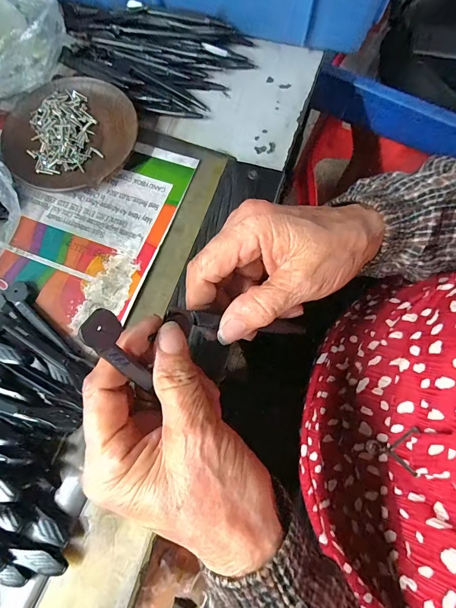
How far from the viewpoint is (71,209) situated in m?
0.277

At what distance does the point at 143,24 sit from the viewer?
31.4cm

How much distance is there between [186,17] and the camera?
1.051ft

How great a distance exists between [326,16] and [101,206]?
0.260 m

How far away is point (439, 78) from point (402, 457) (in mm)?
542

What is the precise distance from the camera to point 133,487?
0.477 feet

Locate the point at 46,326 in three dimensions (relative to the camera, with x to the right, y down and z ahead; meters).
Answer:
(-0.131, 0.016, 0.241)

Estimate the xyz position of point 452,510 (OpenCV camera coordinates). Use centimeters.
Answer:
(11.9, 10.9, 19.3)

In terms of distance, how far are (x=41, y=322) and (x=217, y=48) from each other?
0.982 feet

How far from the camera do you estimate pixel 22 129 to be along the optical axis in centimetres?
29.3

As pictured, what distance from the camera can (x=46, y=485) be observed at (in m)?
0.208

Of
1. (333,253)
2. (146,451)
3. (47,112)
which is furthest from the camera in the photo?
(47,112)

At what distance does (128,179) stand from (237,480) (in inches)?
9.67

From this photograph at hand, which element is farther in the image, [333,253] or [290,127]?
[290,127]

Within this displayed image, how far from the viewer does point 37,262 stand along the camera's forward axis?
26.3cm

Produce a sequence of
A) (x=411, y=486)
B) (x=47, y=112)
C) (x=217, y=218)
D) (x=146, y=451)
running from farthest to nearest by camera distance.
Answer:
(x=47, y=112) → (x=217, y=218) → (x=411, y=486) → (x=146, y=451)

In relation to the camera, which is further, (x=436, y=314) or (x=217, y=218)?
(x=217, y=218)

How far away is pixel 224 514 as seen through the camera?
14.3 cm

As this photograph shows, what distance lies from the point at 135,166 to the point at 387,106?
322mm

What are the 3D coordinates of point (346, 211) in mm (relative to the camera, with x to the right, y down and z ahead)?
(69, -54, 201)

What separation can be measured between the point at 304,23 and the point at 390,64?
0.290 meters

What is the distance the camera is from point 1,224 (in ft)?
0.887

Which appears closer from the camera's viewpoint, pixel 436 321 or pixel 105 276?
pixel 436 321
